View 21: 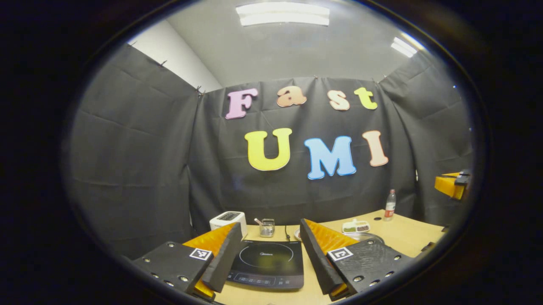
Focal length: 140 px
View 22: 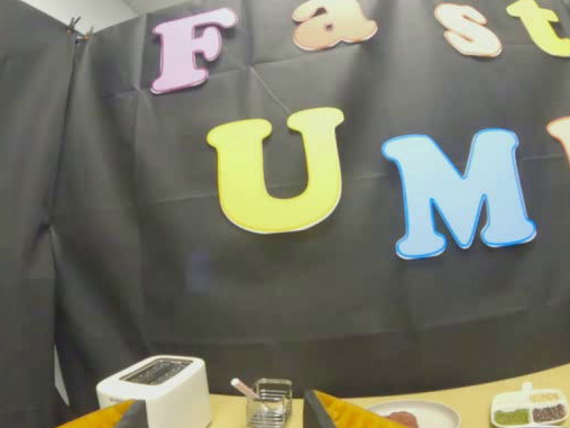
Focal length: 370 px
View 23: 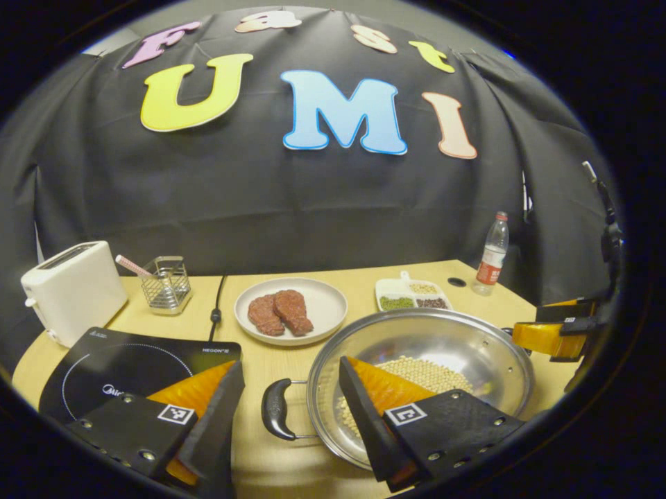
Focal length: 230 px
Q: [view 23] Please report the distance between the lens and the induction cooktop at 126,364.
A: 14.7 centimeters
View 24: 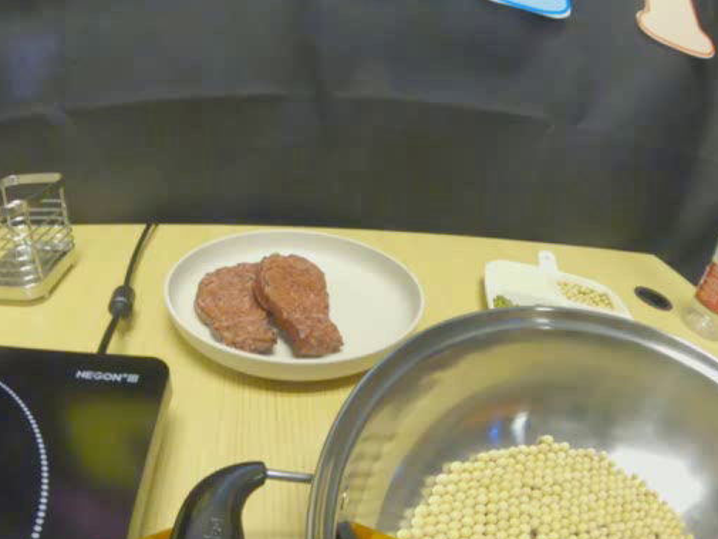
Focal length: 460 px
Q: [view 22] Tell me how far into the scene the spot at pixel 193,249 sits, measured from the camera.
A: 88.9 centimeters
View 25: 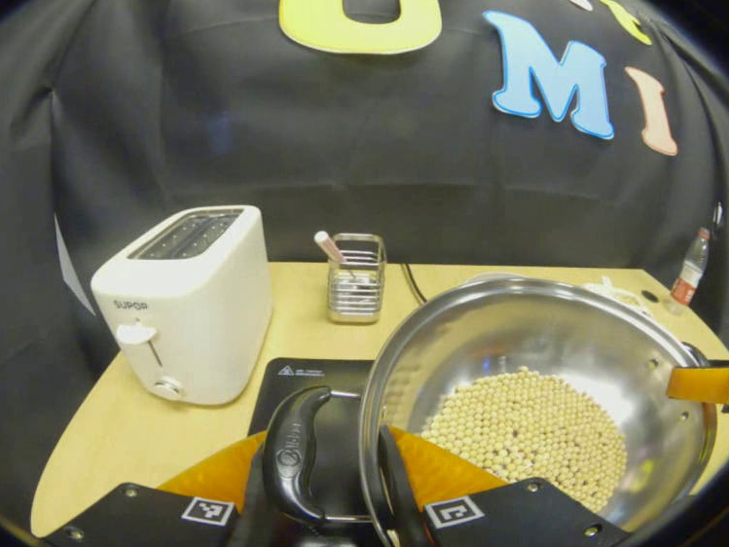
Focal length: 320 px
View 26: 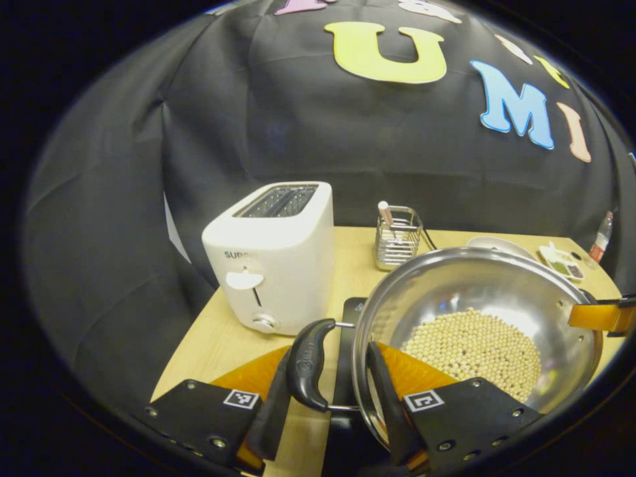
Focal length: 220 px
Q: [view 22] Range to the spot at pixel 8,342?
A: 66.2 centimeters
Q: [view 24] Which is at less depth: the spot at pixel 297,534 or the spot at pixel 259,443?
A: the spot at pixel 297,534
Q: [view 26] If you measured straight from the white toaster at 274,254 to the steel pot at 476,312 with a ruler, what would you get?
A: 25.0 centimeters
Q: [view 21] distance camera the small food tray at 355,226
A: 57.6 centimeters
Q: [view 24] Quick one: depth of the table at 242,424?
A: 26.4 centimeters
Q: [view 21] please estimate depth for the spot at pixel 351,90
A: 102.6 centimeters
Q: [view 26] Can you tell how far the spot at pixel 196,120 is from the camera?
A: 46.0 centimeters
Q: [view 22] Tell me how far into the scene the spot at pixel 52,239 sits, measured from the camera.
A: 90.9 centimeters
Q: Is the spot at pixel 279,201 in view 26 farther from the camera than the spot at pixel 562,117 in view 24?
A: no
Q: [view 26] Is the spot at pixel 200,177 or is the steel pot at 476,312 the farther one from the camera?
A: the spot at pixel 200,177
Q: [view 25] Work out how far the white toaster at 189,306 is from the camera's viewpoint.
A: 21.5 centimeters
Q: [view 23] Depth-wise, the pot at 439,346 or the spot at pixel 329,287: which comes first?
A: the pot at 439,346
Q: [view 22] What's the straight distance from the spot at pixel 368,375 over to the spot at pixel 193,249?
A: 57.3 centimeters
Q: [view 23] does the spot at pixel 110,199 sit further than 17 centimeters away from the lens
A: yes
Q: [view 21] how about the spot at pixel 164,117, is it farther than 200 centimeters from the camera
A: no
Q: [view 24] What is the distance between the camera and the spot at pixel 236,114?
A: 51.8 centimeters
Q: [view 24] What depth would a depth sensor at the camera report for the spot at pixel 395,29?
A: 49.9 centimeters
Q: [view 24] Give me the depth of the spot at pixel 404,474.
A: 19.6 centimeters
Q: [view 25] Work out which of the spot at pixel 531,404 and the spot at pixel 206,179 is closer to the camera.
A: the spot at pixel 531,404
